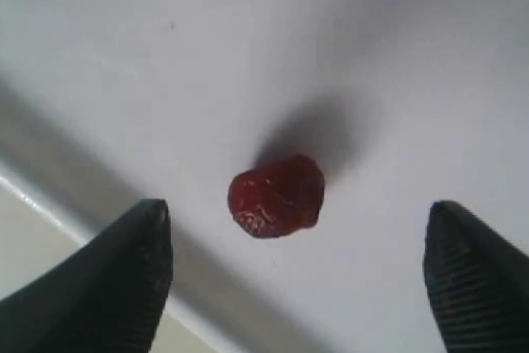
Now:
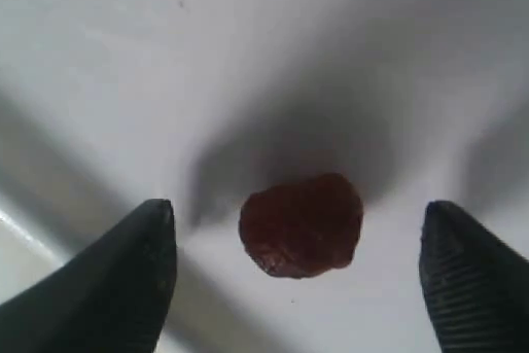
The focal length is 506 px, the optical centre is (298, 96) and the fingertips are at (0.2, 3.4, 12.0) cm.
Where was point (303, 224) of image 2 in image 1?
[278, 193]
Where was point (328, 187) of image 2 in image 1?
[297, 166]
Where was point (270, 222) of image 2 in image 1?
[252, 195]
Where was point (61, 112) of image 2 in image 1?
[78, 117]
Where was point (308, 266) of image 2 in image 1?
[283, 226]
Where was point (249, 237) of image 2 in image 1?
[236, 207]
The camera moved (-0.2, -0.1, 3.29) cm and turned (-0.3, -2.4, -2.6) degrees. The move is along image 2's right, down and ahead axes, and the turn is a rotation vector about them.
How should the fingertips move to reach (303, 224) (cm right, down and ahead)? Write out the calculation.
Same point in image 1: (278, 193)
Lens distortion: small
With the camera's turn undone = (278, 193) rotated by (0.3, 2.4, 2.6) degrees = (295, 190)
Shift in y = 190 - 224 = -34 px
Pixels from centre = 190 - 96 = 94 px
Depth = (focal length * move down - pixels from centre * move ahead) / shift = (506 * (-0.1) - 94 * 3.29) / (-34) = (-50.6 - 309.26) / (-34) = -359.86 / (-34) = 10.6 cm
Right of the camera = (x - centre x) * depth / focal length = (303 - 298) * 10.6 / 506 = 0.1 cm
Down from the camera = (y - centre y) * depth / focal length = (224 - 96) * 10.6 / 506 = 2.7 cm
From the fingertips = (right, down, depth) - fingertips = (0.1, 2.7, 10.6) - (0.2, 3.4, 12.0) = (-0.1, -0.7, -1.4) cm
Between the fingers? maybe
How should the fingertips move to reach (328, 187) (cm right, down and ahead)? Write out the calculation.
Same point in image 1: (297, 166)
Lens distortion: small
With the camera's turn undone = (297, 166) rotated by (0.3, 2.4, 2.6) degrees = (315, 164)
Shift in y = 164 - 187 = -23 px
Pixels from centre = 164 - 96 = 68 px
Depth = (focal length * move down - pixels from centre * move ahead) / shift = (506 * (-0.1) - 68 * 3.29) / (-23) = (-50.6 - 223.72) / (-23) = -274.32 / (-23) = 11.9 cm
Right of the camera = (x - centre x) * depth / focal length = (328 - 298) * 11.9 / 506 = 0.7 cm
Down from the camera = (y - centre y) * depth / focal length = (187 - 96) * 11.9 / 506 = 2.1 cm
From the fingertips = (right, down, depth) - fingertips = (0.7, 2.1, 11.9) - (0.2, 3.4, 12.0) = (0.5, -1.3, -0.1) cm
Between the fingers? maybe
